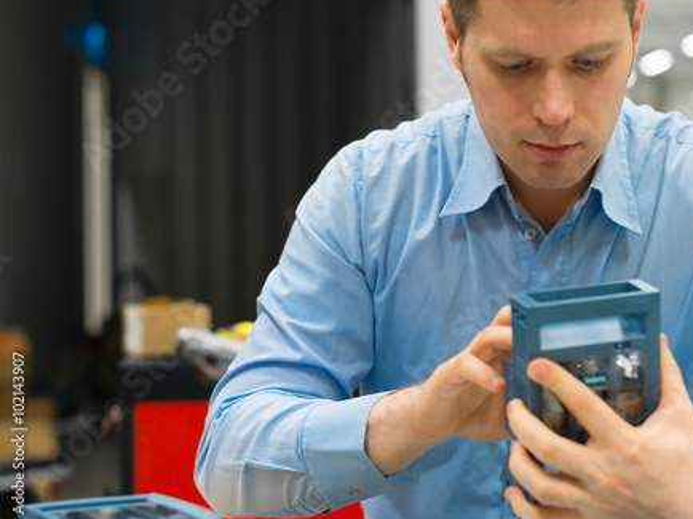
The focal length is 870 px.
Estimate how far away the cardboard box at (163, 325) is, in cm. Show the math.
Edge pixels: (122, 326), (212, 326)
Actual size ≈ 29.3 cm
Apparent size = 212 - 122 = 90 px
Distance from the camera = focal length × actual size / apparent size = 870 × 29.3 / 90 = 283.2 cm
